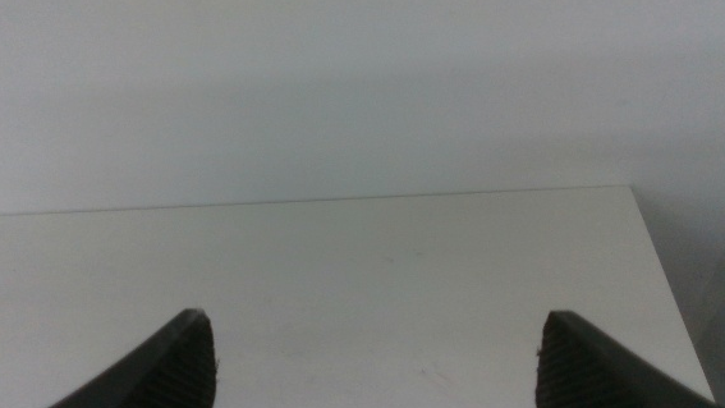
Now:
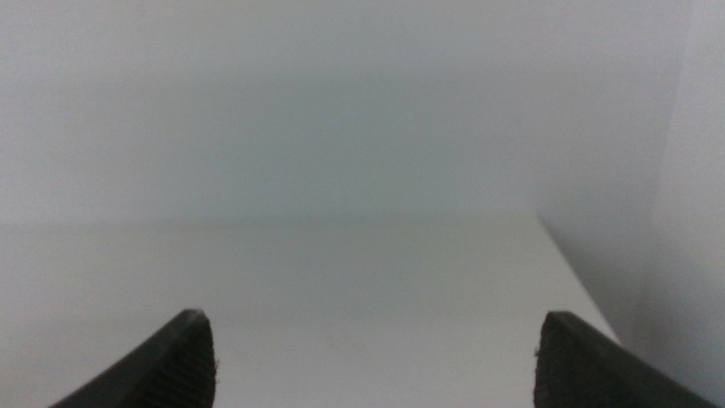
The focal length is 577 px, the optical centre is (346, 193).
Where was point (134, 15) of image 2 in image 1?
[190, 17]
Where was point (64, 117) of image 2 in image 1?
[138, 115]
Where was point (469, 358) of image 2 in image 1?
hidden
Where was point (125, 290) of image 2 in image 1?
[230, 290]
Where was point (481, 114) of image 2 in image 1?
[579, 86]
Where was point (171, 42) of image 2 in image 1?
[234, 40]
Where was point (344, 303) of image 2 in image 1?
[433, 307]
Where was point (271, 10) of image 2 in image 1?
[339, 0]
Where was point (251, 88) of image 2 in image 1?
[322, 78]
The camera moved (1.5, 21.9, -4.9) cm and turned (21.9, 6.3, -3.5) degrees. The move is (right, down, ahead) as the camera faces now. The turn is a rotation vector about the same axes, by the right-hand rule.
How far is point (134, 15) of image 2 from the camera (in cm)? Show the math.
Same point in image 1: (190, 17)
Lens distortion: small
Without the rotation = (190, 17) rotated by (-21.9, -6.3, 3.5) degrees = (132, 230)
Parallax in y = 230 - 15 = 215 px
Pixels from centre = 230 - 193 = 37 px
Depth = (focal length × move down - pixels from centre × move ahead) / parallax = (577 × 21.9 - 37 × (-4.9)) / 215 = (12636.3 - (-181.3)) / 215 = 12817.6 / 215 = 59.6 cm
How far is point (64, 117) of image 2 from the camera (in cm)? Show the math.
Same point in image 1: (138, 115)
Lens distortion: small
Without the rotation = (138, 115) rotated by (-21.9, -6.3, 3.5) degrees = (56, 325)
Parallax in y = 325 - 117 = 208 px
Pixels from centre = 325 - 193 = 132 px
Depth = (focal length × move down - pixels from centre × move ahead) / parallax = (577 × 21.9 - 132 × (-4.9)) / 208 = (12636.3 - (-646.8)) / 208 = 13283.1 / 208 = 63.9 cm
